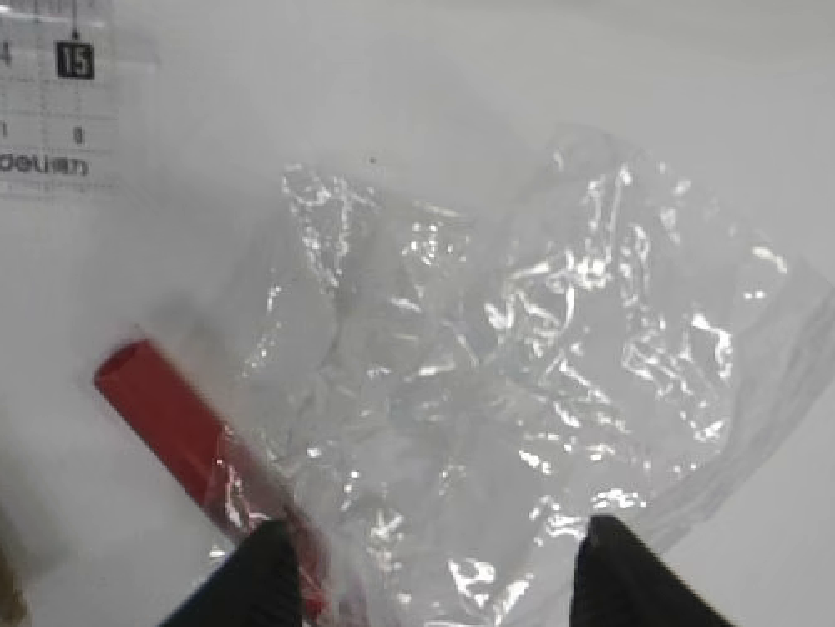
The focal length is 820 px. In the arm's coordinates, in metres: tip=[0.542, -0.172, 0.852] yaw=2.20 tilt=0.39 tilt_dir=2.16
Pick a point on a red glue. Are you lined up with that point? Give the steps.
Red glue: at (172, 412)
Going straight down, the gripper lands at: (315, 369)
Gap right in the picture ≈ -0.030 m
Gap up in the picture ≈ 0.001 m
Picture right, in the arm's axes = (cos(yaw), sin(yaw)) = (cos(2.20), sin(2.20)) = (-0.589, 0.808)
Picture up, in the arm's axes = (-sin(yaw), cos(yaw)) = (-0.808, -0.589)
Move = gap right × picture right + gap up × picture up = -0.030 × (-0.589, 0.808) + 0.001 × (-0.808, -0.589) = (0.017, -0.025) m
New position = tip + move = (0.542, -0.172) + (0.017, -0.025) = (0.559, -0.197) m
Distance to move = √(0.017² + (-0.025)²) = 0.030 m
Lined up (within 0.02 m)? 0.030 ≥ 0.02, so no
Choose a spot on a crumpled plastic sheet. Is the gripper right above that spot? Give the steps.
Crumpled plastic sheet: at (525, 383)
Going straight down, the gripper lands at: (315, 369)
Gap right in the picture ≈ 0.050 m
Gap up in the picture ≈ -0.010 m
Picture right, in the arm's axes = (cos(yaw), sin(yaw)) = (cos(2.20), sin(2.20)) = (-0.589, 0.808)
Picture up, in the arm's axes = (-sin(yaw), cos(yaw)) = (-0.808, -0.589)
Move = gap right × picture right + gap up × picture up = 0.050 × (-0.589, 0.808) + (-0.010) × (-0.808, -0.589) = (-0.021, 0.046) m
New position = tip + move = (0.542, -0.172) + (-0.021, 0.046) = (0.521, -0.126) m
Distance to move = √((-0.021)² + 0.046²) = 0.051 m
Lined up (within 0.02 m)? 0.051 ≥ 0.02, so no
